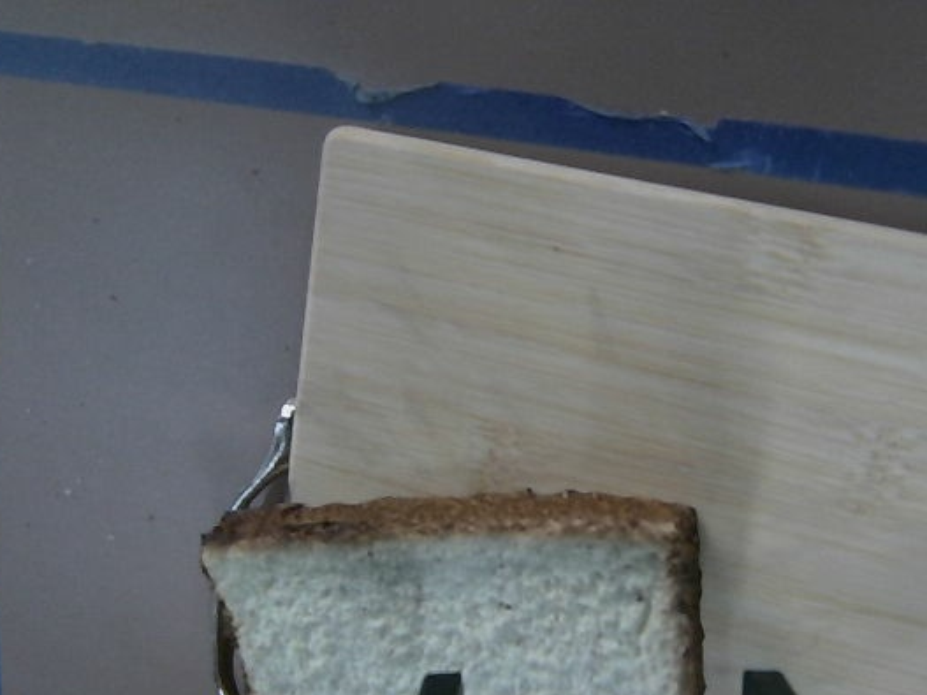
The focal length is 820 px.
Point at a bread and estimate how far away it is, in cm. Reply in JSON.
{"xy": [562, 597], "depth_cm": 16.6}
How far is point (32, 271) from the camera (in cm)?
20.8
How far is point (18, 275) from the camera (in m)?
0.209
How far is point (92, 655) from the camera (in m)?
0.236
